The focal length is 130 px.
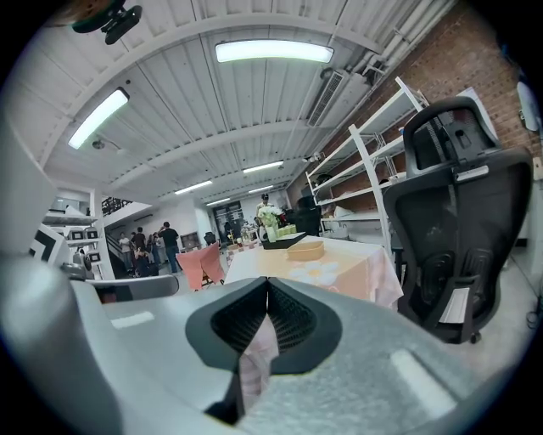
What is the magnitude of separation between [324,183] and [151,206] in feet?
19.767

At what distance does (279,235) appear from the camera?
8.173ft

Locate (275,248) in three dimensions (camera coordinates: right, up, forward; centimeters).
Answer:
(5.1, -23.1, 83.3)

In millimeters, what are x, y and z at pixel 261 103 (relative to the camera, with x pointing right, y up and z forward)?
(-99, 1868, 1773)

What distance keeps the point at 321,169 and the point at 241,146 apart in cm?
207.1

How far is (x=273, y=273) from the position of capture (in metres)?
0.466

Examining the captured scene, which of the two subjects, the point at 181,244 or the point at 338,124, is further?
the point at 181,244

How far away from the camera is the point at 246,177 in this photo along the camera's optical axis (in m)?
4.628

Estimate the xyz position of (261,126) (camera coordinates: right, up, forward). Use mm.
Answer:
(-118, 1762, 2288)

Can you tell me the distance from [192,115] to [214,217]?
13.185 feet

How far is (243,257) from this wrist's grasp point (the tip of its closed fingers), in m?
0.808

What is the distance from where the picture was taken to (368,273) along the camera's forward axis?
0.342 meters

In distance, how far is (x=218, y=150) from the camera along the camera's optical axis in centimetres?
279.6

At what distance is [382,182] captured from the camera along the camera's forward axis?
1.383 m

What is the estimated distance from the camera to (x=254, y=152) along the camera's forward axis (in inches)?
132.91

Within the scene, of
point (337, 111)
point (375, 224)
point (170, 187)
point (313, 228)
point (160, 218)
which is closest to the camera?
point (313, 228)

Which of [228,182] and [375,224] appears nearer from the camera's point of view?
[375,224]

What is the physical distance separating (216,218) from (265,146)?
3392 mm

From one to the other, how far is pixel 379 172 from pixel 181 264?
3.489m

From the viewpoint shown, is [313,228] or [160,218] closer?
[313,228]

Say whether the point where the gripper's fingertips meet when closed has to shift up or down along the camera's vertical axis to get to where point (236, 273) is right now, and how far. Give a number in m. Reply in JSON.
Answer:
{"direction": "down", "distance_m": 0.229}

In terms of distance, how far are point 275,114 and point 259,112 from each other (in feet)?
1.098

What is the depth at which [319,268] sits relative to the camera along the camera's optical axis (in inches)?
15.80

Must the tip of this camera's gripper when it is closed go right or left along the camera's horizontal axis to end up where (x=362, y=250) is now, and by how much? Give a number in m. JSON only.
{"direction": "right", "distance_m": 0.364}

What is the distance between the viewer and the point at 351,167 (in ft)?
5.893

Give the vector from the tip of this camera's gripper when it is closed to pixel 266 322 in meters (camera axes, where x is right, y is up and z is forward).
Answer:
(0.005, -0.224, 0.163)

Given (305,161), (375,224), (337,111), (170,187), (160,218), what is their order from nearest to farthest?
(337,111), (375,224), (305,161), (170,187), (160,218)
